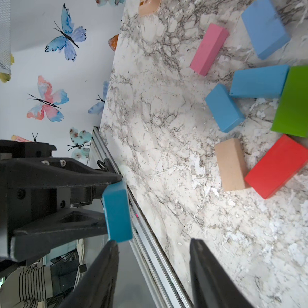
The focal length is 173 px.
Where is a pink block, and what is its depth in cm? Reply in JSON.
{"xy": [208, 49], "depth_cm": 24.9}
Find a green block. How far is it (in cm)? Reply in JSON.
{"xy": [302, 100], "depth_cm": 16.0}
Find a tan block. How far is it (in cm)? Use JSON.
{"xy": [232, 164], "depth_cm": 21.4}
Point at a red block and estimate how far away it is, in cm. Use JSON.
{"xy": [280, 166], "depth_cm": 17.3}
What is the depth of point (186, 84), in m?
0.30
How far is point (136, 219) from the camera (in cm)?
41.8
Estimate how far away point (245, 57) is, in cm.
21.9
